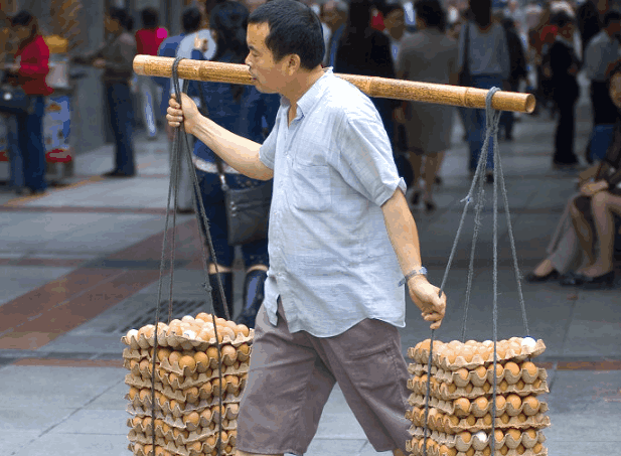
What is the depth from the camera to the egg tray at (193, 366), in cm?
662.6
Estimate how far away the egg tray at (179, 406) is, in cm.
657.7
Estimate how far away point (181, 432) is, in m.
6.591
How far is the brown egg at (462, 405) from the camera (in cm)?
575.6
